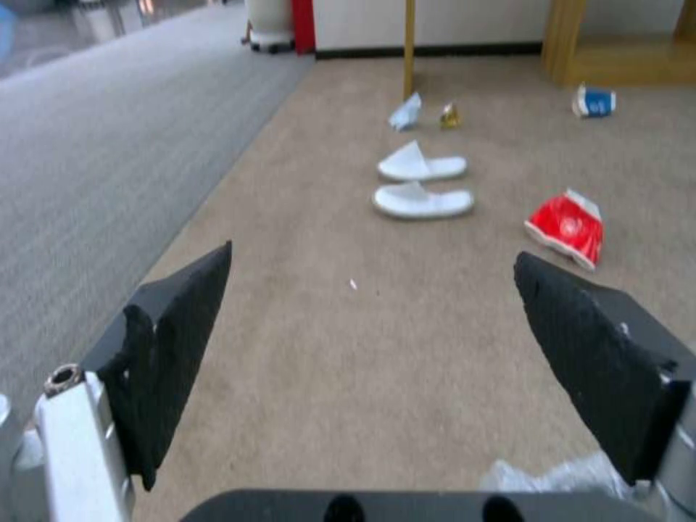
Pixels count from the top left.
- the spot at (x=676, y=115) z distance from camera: 118.1 cm
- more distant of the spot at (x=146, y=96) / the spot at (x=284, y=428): The spot at (x=146, y=96)
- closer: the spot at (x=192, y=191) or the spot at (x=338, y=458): The spot at (x=338, y=458)
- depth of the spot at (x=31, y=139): 153.2 cm
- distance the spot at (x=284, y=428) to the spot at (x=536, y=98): 137.6 cm
